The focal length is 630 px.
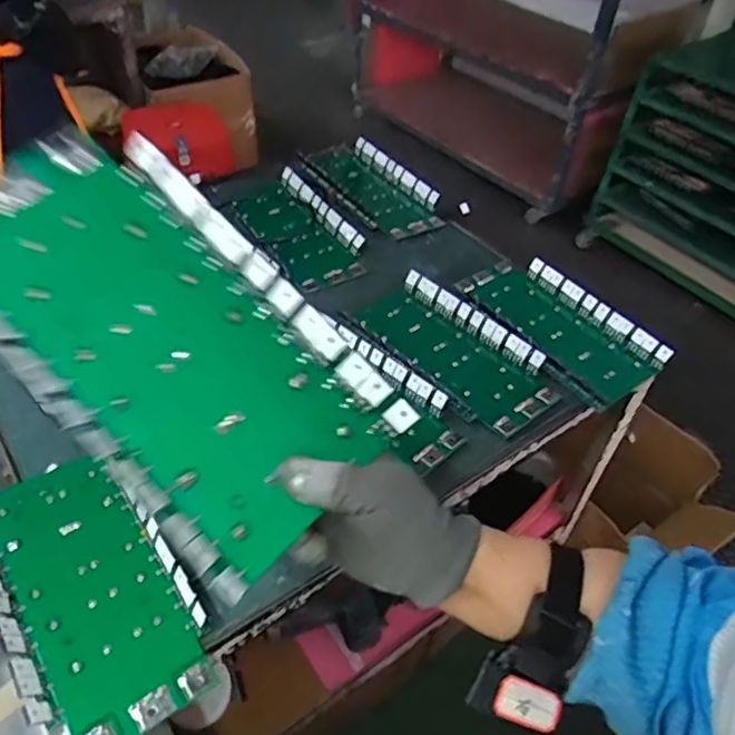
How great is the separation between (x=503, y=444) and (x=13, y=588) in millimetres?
524

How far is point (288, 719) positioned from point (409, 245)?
0.734m

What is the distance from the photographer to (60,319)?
374 millimetres

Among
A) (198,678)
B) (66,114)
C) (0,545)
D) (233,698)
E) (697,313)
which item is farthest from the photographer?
(697,313)

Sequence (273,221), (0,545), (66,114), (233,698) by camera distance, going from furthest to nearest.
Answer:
(66,114) → (273,221) → (233,698) → (0,545)

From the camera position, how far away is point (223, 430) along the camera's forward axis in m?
0.378

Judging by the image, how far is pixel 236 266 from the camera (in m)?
0.396

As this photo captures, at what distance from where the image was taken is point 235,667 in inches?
35.82

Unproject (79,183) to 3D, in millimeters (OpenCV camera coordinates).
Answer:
(-182, -116, 396)

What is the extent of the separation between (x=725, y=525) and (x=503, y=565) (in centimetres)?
112.2

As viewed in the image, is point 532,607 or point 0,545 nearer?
point 532,607

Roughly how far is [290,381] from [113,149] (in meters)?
1.916

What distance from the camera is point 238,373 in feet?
1.270

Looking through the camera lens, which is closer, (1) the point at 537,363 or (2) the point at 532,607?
(2) the point at 532,607

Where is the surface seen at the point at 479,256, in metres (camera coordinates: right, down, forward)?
(0.182, -0.180, 1.021)

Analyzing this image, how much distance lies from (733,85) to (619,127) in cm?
32.9

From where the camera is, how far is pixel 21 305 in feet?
1.223

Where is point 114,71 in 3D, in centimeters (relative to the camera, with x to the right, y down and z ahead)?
(-84.1, -98.1, 208.3)

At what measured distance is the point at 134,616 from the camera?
0.565m

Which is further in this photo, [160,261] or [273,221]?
[273,221]

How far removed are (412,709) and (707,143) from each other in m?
1.863

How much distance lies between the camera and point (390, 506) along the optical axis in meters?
0.375

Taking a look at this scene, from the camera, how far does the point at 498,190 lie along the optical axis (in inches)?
102.93
